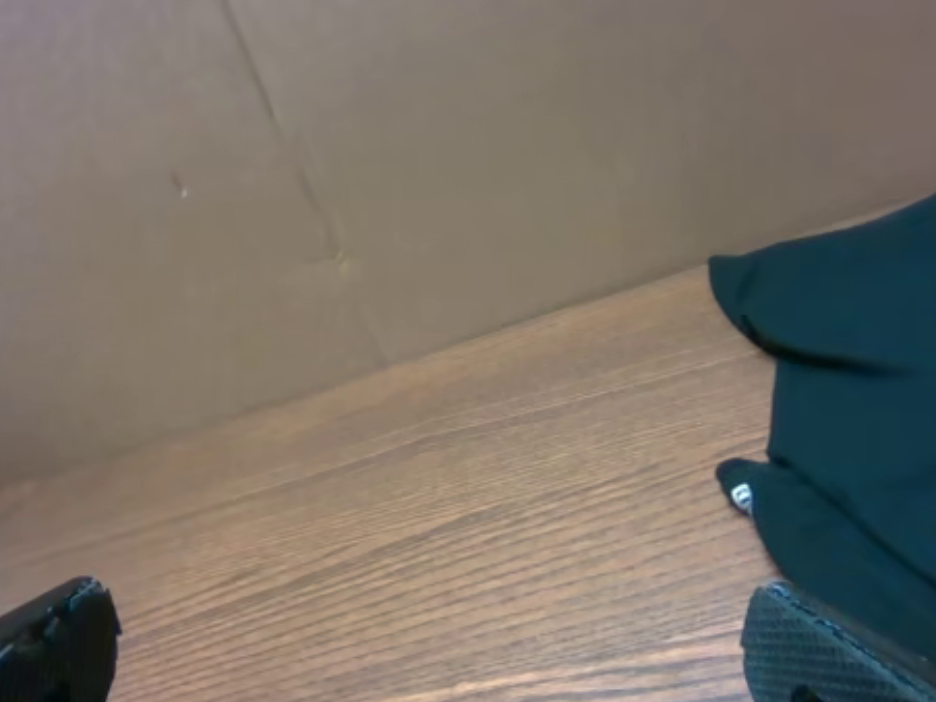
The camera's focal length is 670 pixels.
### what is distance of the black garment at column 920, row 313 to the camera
397mm

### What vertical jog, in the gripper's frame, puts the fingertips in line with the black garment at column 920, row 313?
down: 63mm

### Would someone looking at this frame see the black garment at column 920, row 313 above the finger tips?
yes

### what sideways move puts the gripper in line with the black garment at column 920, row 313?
right: 291mm

